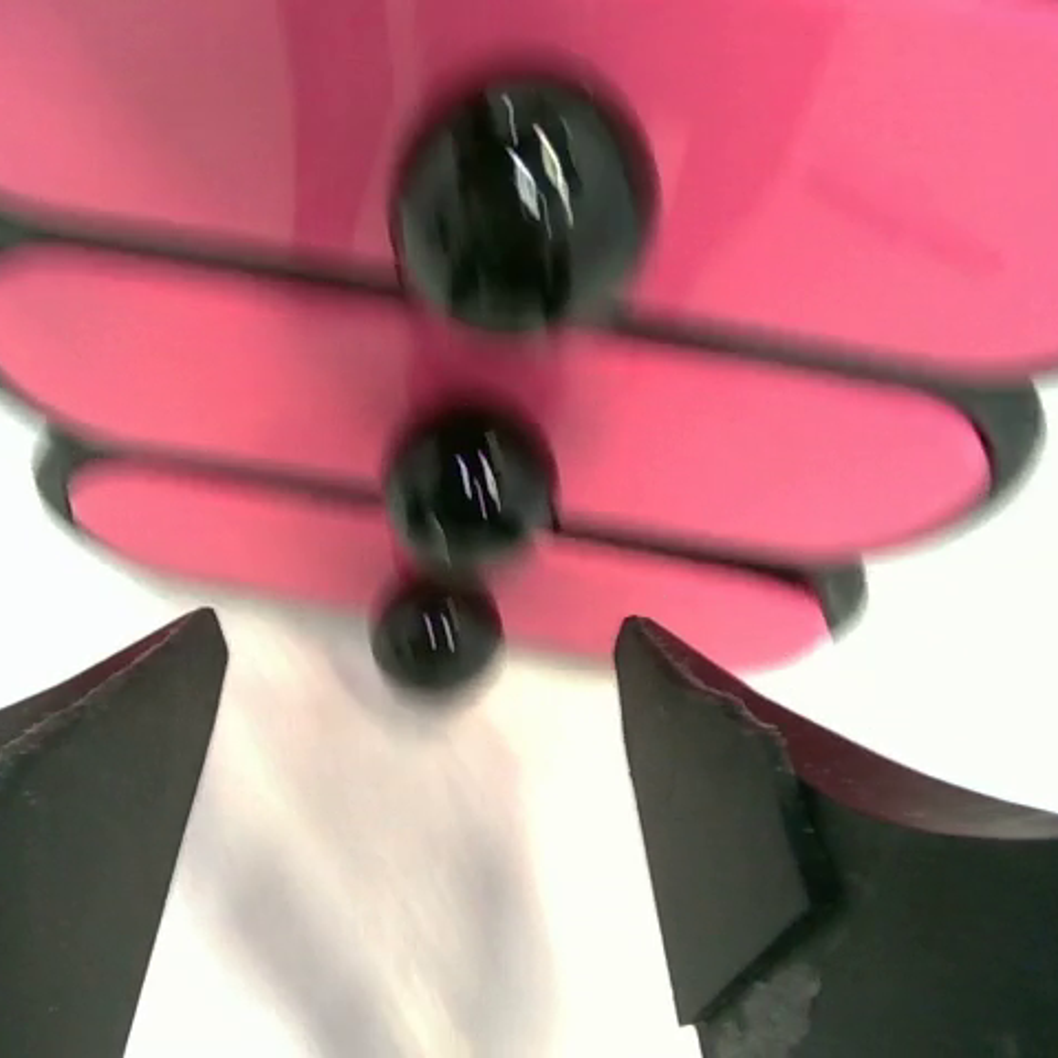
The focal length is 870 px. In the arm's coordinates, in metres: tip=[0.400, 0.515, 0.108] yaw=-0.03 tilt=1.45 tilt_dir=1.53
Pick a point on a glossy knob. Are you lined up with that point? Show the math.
Glossy knob: pixel (523, 192)
Where the gripper would land if lowered vertically: (394, 772)
Gap right in the image ≈ 0.005 m
Gap up in the image ≈ 0.011 m
Image right, in the arm's axes = (cos(yaw), sin(yaw)) = (cos(-0.03), sin(-0.03)) = (1.000, -0.030)
Image up, in the arm's axes = (-sin(yaw), cos(yaw)) = (0.030, 1.000)
Move = gap right × image right + gap up × image up = 0.005 × (1.000, -0.030) + 0.011 × (0.030, 1.000) = (0.005, 0.011) m
Target = tip + move = (0.400, 0.515) + (0.005, 0.011) = (0.405, 0.526) m
Length of the move = √(0.005² + 0.011²) = 0.012 m
Lined up (within 0.02 m)? 0.012 < 0.02, so yes
